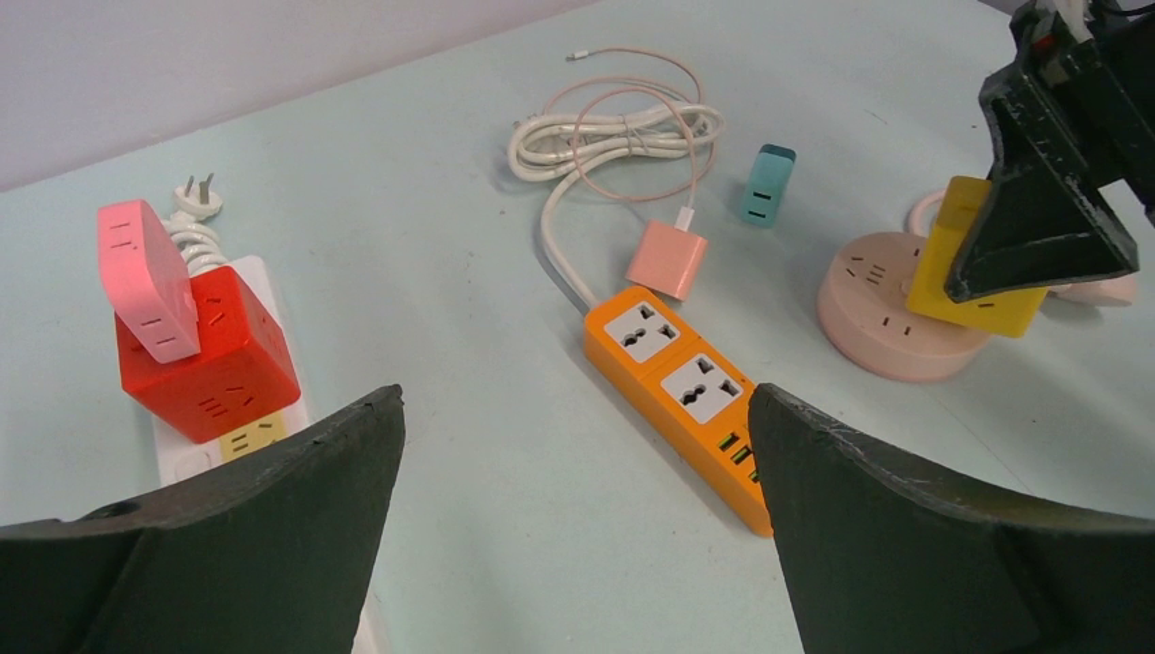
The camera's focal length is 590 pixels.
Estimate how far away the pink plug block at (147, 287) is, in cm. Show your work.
True size ~ 7.1 cm
Edge pixels: (123, 203), (168, 361)
Size in the image = sqrt((168 - 123)**2 + (361 - 203)**2) = 164 px
Distance = focal length * true size / size in the image = 590 * 7.1 / 164 = 25.5 cm
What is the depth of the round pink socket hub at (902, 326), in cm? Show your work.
True size ~ 9.8 cm
Edge pixels: (847, 244), (937, 379)
Size in the image = sqrt((937 - 847)**2 + (379 - 244)**2) = 162 px
Distance = focal length * true size / size in the image = 590 * 9.8 / 162 = 35.7 cm
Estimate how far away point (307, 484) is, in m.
0.098
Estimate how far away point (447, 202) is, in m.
0.461
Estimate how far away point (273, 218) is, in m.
0.456
